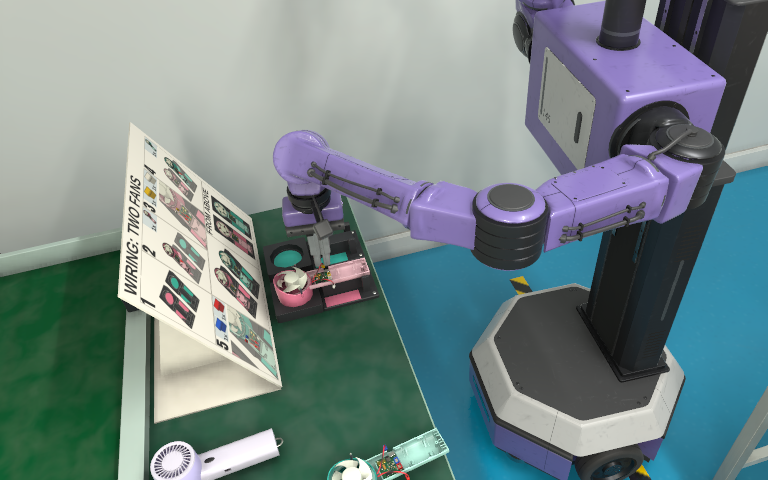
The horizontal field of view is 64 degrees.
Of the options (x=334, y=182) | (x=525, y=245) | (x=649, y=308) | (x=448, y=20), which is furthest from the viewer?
(x=448, y=20)

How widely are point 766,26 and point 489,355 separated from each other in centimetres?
95.5

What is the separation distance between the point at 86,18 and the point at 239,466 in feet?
3.779

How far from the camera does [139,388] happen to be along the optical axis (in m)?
0.941

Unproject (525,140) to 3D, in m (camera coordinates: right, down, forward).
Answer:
(0.469, -0.330, 2.052)

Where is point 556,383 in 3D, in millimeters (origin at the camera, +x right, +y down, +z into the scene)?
(417, 347, 1495)

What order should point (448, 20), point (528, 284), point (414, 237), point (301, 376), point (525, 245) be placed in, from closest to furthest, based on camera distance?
point (525, 245)
point (414, 237)
point (301, 376)
point (448, 20)
point (528, 284)

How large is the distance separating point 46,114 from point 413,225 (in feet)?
4.011

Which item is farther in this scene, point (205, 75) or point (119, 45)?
point (205, 75)

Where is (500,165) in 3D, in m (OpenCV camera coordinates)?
(0.394, -0.252, 2.093)

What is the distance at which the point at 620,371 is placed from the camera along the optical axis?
1.486 metres

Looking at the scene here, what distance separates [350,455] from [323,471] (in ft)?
0.212

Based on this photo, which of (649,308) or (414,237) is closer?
(414,237)

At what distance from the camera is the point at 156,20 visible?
1.501m

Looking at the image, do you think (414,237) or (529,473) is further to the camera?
(529,473)

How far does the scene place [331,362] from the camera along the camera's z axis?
0.975 m

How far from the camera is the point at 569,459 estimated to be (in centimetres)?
143.6

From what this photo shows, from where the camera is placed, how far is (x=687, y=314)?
6.343 feet

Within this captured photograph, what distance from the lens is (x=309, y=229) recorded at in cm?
100.2

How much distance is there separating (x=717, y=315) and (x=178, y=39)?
5.757 ft

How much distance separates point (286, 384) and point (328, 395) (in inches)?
2.77

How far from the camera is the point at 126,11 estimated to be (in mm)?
1470

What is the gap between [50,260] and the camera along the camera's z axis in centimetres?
119.3
